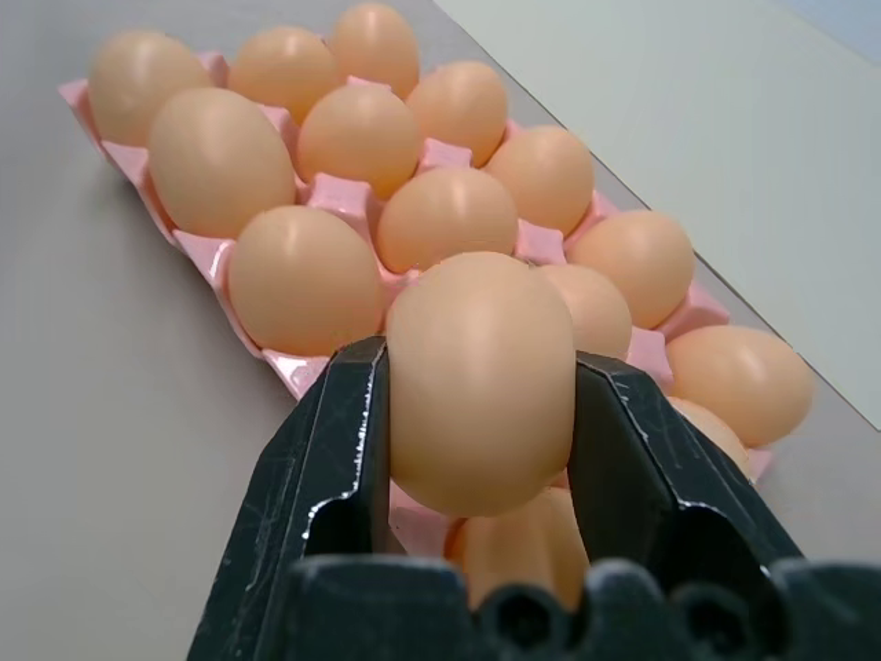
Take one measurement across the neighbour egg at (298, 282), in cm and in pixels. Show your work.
Actual size ≈ 4.1 cm
Edge pixels: (231, 305), (374, 258)
Apparent size = √((374 − 231)² + (305 − 258)²) = 151 px
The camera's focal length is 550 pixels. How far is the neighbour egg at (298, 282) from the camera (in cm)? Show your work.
Depth = focal length × actual size / apparent size = 550 × 4.1 / 151 = 14.9 cm
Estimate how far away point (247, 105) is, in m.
0.167
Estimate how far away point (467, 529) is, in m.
0.114
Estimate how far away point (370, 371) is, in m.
0.079
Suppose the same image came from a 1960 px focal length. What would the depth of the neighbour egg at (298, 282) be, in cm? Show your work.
Depth = focal length × actual size / apparent size = 1960 × 4.1 / 151 = 53.2 cm
